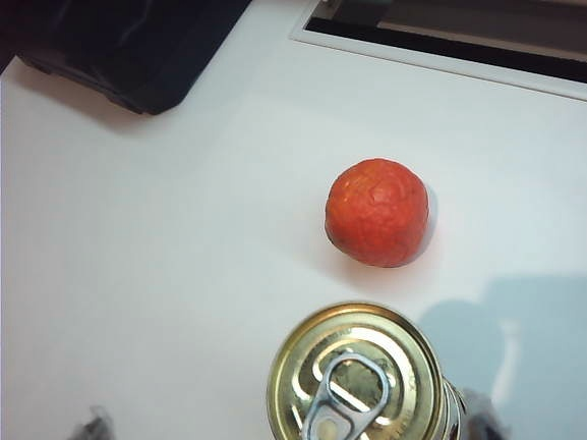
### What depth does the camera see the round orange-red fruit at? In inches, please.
11.5

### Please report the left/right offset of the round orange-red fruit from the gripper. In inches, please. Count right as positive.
+1.3

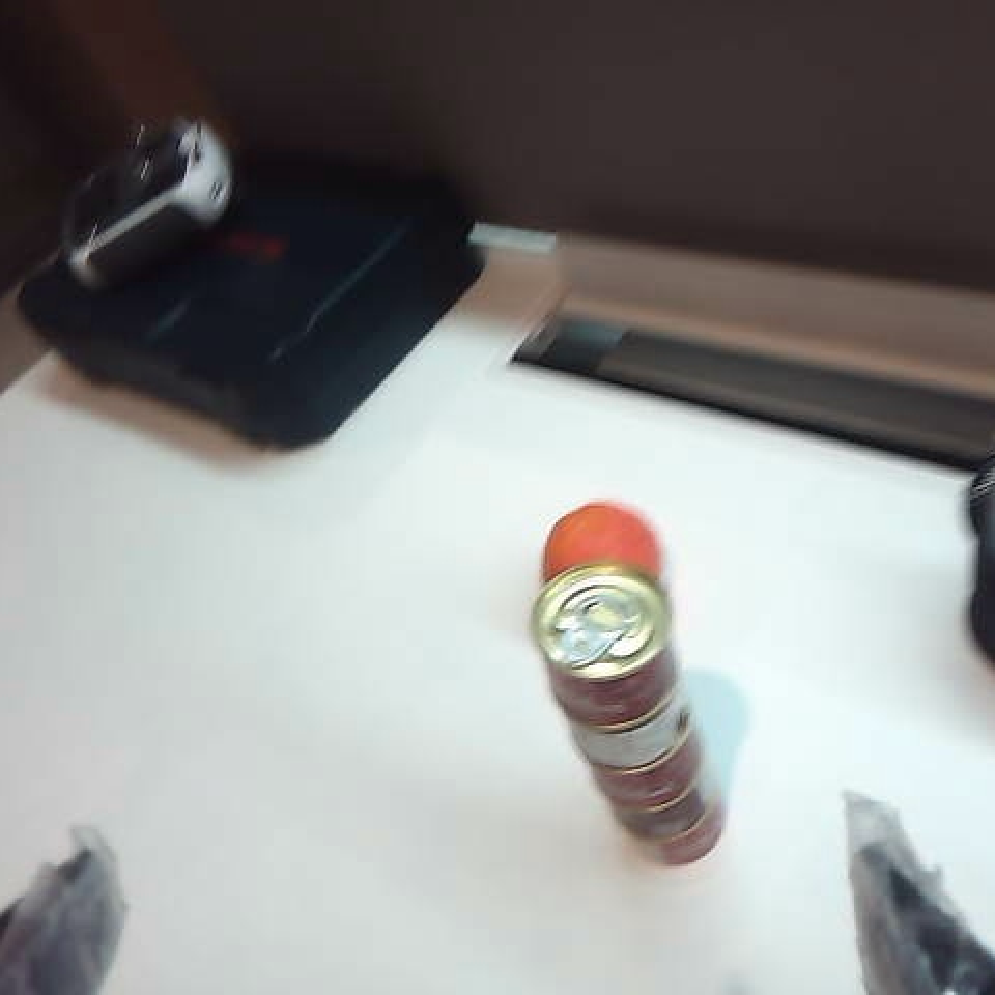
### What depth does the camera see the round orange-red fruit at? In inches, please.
21.0

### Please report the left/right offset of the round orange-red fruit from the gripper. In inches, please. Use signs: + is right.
+0.9

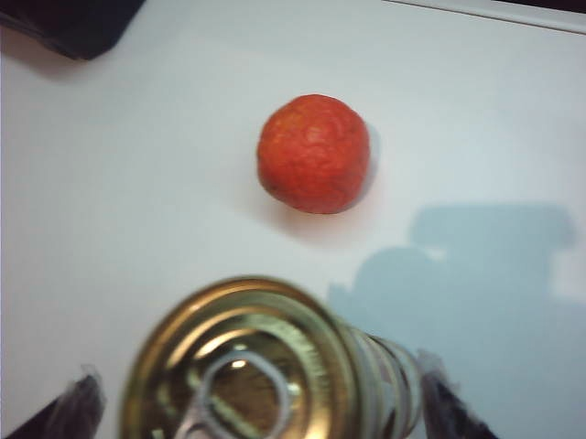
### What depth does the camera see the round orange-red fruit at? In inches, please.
9.2

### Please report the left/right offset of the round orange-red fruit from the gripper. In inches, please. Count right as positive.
+0.5

